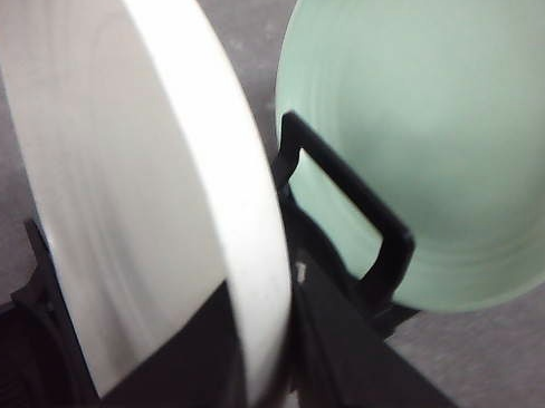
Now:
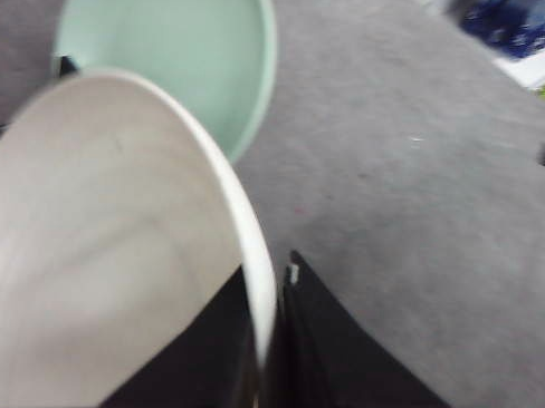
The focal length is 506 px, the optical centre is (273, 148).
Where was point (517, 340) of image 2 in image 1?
out of view
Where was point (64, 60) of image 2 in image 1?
[288, 119]
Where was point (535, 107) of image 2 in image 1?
out of view
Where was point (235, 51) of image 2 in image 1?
out of view
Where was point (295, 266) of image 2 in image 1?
on the gripper
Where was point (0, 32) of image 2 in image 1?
hidden
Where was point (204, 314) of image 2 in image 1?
on the gripper
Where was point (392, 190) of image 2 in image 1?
out of view
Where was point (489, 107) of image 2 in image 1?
out of view
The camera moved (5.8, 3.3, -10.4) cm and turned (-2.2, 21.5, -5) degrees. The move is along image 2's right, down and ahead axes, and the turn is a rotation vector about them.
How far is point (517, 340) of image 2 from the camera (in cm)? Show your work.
In image 1: out of view, so can't triangulate
Depth by eye ≈ 42.5 cm
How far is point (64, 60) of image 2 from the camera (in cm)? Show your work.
In image 1: (288, 119)
Lens distortion: small
Without the rotation = (288, 119) rotated by (2.2, -21.5, 5) degrees = (94, 90)
Shift in x = 94 − 64 = 30 px
Pixels from centre = 94 − 273 = -179 px
Depth = (focal length × move right − pixels from centre × move ahead) ÷ shift = (506 × 5.8 − (-179) × (-10.4)) ÷ 30 = (2934.8 − 1861.6) ÷ 30 = 1073.2 ÷ 30 = 35.8 cm
